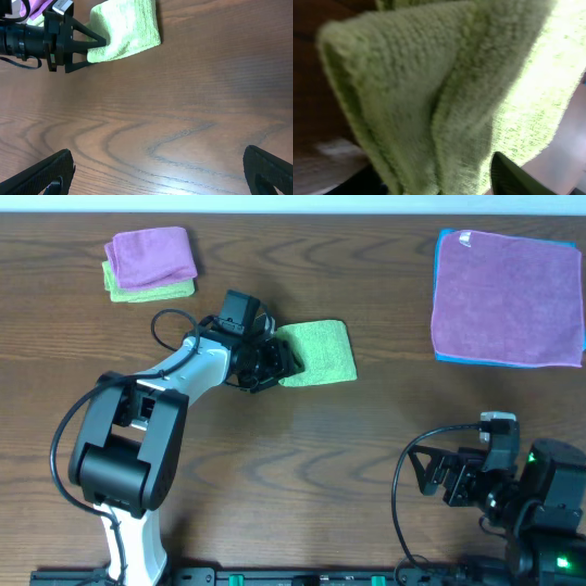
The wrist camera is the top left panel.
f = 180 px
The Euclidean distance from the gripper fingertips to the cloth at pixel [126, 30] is 11.1 in.
